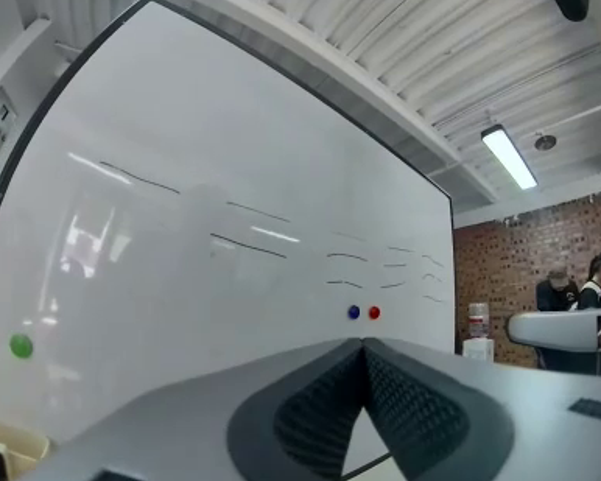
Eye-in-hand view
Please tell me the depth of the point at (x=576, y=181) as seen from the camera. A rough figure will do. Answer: ~174 centimeters
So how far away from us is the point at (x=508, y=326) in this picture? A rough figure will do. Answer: ~14 centimeters
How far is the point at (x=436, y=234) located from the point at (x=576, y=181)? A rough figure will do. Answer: ~340 centimeters
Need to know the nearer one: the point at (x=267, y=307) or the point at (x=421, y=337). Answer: the point at (x=267, y=307)
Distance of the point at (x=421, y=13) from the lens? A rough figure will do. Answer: ~100 centimeters
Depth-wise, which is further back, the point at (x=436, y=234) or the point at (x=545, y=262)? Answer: the point at (x=545, y=262)
